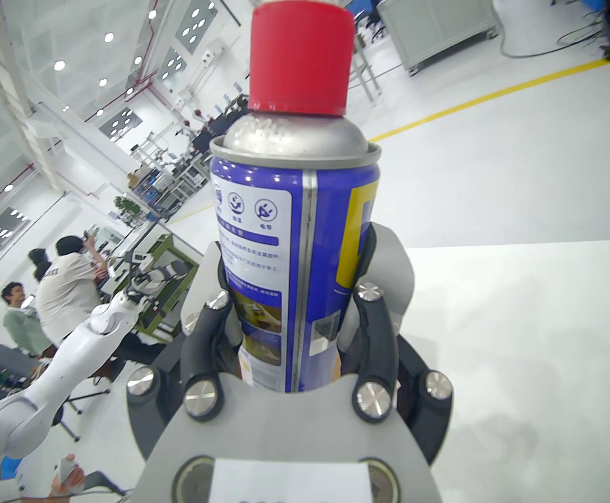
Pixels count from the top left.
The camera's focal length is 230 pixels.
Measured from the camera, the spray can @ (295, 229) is 73 mm away.
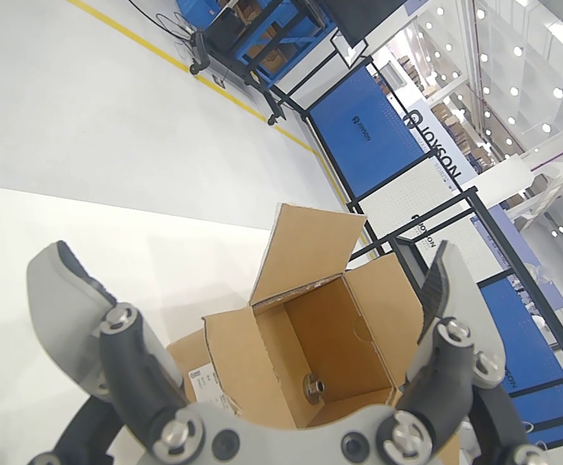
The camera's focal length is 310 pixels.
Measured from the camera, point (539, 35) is 4034 mm away.
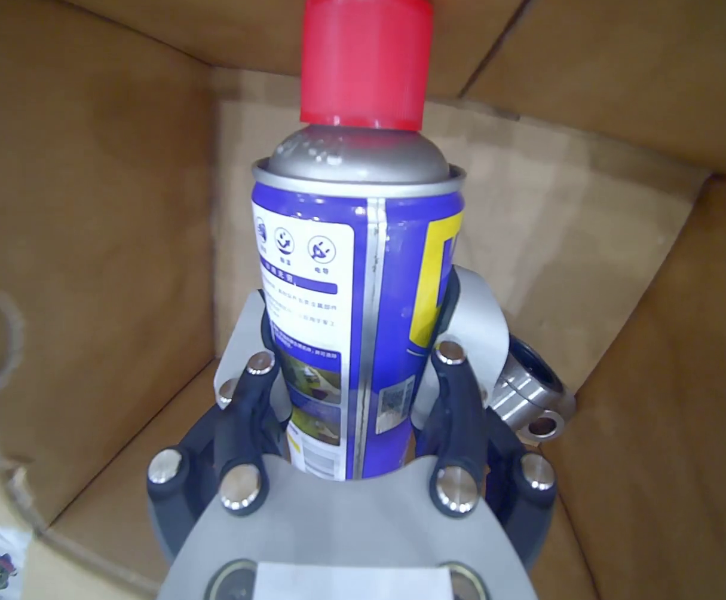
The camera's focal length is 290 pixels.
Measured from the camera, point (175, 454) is 71 mm away.
